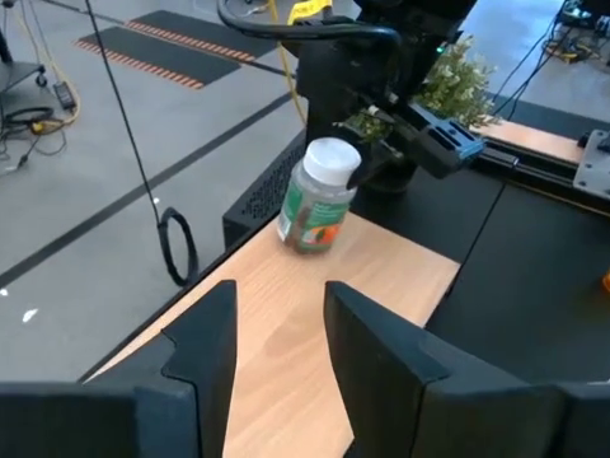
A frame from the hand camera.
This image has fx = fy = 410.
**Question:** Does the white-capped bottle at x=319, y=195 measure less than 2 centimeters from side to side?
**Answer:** No

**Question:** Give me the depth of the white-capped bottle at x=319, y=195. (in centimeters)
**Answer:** 37.7 centimeters

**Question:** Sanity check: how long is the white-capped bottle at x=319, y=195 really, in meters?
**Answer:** 0.119 meters

